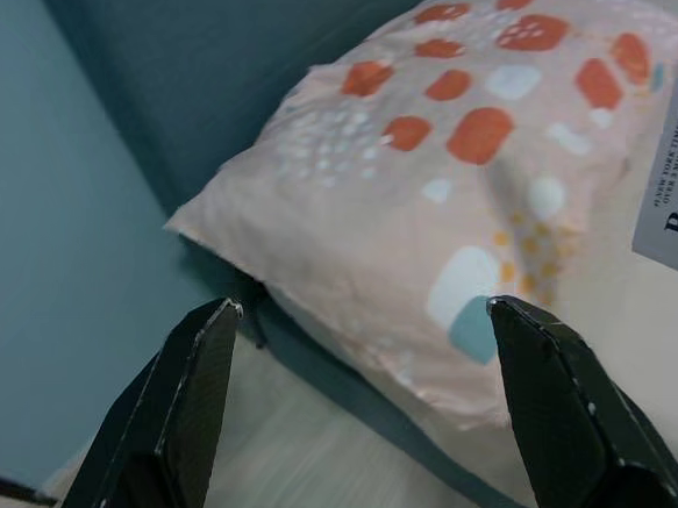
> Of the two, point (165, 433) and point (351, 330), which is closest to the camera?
point (165, 433)
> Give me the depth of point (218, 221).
~489 mm
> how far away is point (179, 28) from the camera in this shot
~463 mm
